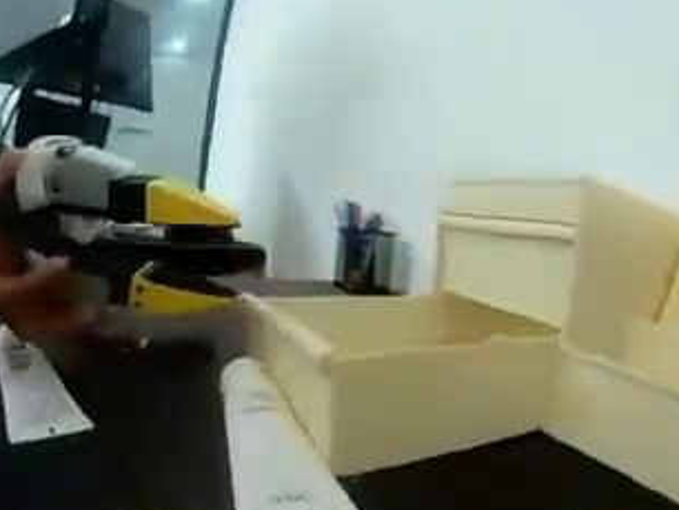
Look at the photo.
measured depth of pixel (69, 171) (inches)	7.9
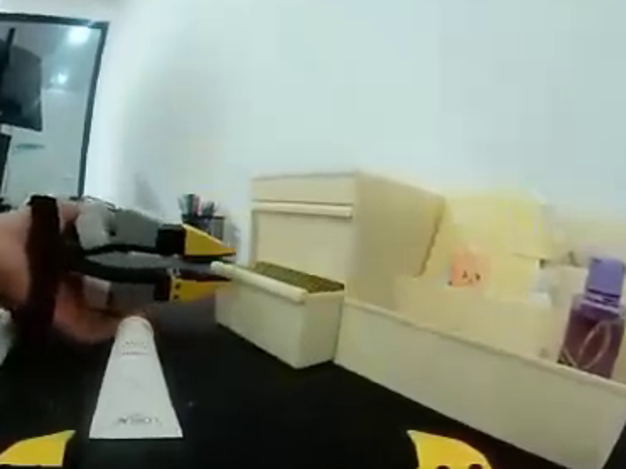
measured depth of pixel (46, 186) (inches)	75.7
